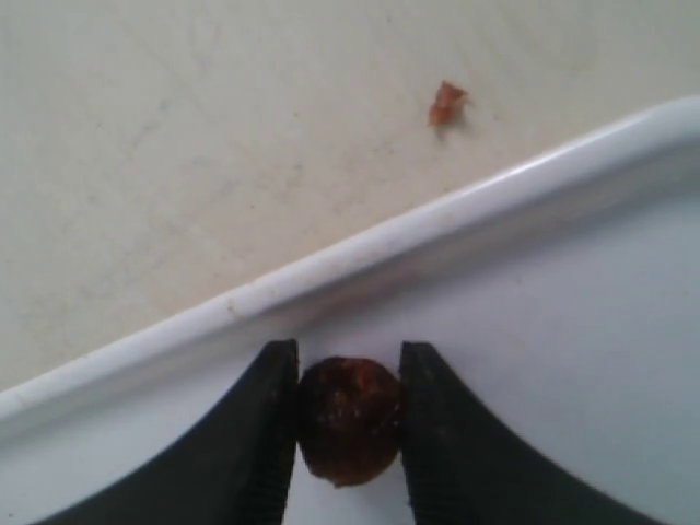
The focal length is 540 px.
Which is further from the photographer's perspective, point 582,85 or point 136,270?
point 136,270

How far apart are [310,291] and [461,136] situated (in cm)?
4.4

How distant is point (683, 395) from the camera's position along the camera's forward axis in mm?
111

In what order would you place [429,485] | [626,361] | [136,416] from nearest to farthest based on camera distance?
[429,485] → [626,361] → [136,416]

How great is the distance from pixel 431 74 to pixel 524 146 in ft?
0.071

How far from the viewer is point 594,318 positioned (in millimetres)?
109

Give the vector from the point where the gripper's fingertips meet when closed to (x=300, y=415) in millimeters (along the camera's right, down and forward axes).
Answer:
(-12, 5, -8)

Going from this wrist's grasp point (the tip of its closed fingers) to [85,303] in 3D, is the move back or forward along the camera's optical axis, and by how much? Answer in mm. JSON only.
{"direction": "forward", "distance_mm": 18}

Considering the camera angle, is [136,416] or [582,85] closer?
[582,85]

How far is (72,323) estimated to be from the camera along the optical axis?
5.54 inches

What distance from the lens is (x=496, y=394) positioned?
120 millimetres

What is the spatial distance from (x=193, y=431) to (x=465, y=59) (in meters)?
0.077

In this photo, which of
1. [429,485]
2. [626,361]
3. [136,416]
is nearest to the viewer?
[429,485]

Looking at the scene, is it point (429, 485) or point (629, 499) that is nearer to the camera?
point (429, 485)

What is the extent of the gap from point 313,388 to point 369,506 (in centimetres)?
5.0

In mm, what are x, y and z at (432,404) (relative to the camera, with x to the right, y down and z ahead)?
(14, 28, 89)

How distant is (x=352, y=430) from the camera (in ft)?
0.350

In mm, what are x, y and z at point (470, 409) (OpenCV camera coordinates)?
(20, 28, 88)

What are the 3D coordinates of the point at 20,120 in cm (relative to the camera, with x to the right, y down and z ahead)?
(-7.3, -2.6, 12.1)

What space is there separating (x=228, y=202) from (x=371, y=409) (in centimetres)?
5.3

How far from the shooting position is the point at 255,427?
0.081 meters

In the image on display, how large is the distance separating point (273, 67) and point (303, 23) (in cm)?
1.0

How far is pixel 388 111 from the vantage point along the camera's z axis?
0.339 ft

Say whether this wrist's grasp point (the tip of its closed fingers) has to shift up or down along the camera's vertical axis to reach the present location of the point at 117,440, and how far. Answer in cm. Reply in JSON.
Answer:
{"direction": "down", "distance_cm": 2.5}

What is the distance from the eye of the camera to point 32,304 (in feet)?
0.464

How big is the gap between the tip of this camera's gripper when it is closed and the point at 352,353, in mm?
7

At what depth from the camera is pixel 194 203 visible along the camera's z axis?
12.0cm
